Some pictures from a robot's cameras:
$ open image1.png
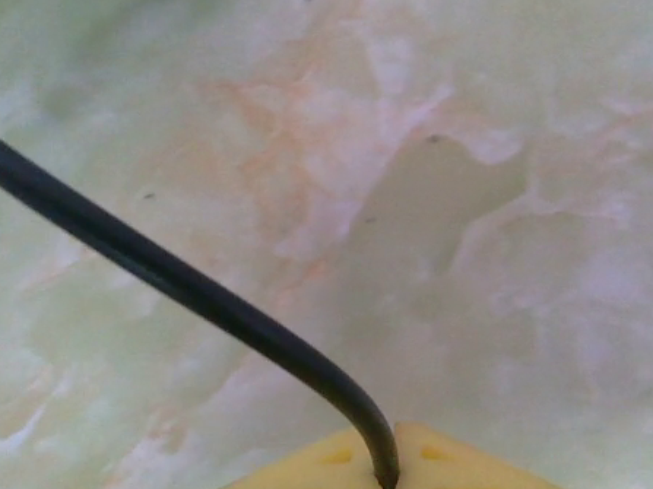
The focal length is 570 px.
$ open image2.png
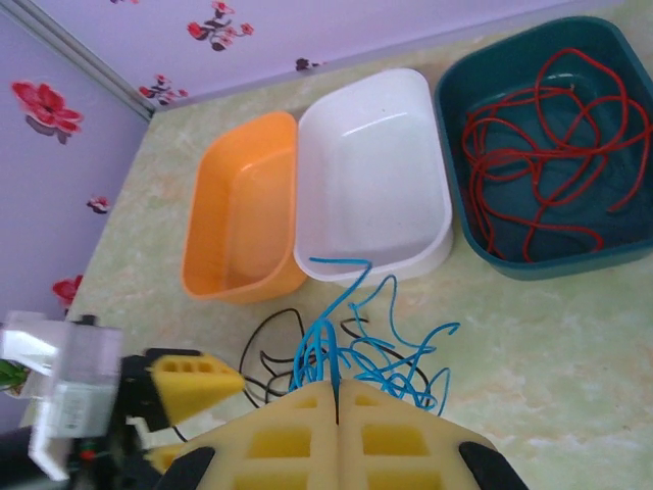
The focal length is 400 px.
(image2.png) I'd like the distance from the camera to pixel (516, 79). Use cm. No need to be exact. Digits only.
42
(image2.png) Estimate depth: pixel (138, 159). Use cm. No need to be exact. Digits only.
76
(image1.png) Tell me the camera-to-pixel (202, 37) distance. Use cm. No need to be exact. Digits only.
14
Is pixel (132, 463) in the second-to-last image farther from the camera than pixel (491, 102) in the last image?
No
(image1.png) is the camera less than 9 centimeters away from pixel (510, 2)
No
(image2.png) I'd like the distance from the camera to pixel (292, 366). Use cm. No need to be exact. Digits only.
43
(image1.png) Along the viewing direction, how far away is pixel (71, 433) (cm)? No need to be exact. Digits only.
14
